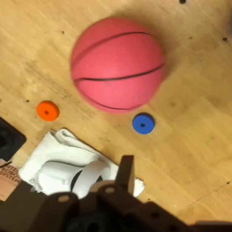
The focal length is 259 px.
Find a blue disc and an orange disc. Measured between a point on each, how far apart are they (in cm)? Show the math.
Blue disc: at (143, 123), depth ~ 43.2 cm
Orange disc: at (47, 111), depth ~ 45.4 cm
Difference across the image ~ 17.0 cm
Depth difference = 45.4 - 43.2 = 2.2 cm
Total distance = sqrt(difference across the image**2 + depth difference**2) = sqrt(17.0**2 + 2.2**2) = 17.1 cm
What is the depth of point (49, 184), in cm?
49.7
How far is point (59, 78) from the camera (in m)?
0.421
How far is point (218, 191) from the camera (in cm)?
49.6
